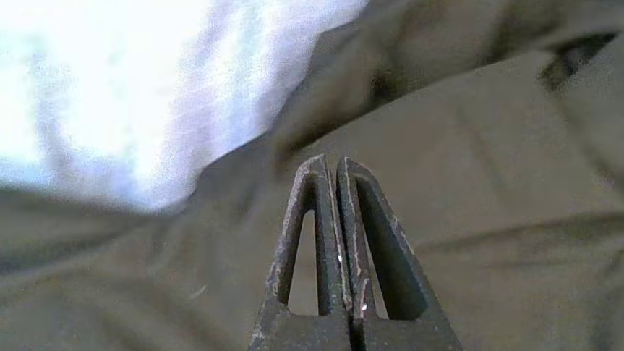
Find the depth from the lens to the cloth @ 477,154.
Around 19 cm
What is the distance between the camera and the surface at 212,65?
Around 20 cm
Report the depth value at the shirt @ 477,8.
Around 19 cm
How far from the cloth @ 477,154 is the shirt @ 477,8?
Around 6 cm
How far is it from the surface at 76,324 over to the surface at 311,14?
Around 16 cm
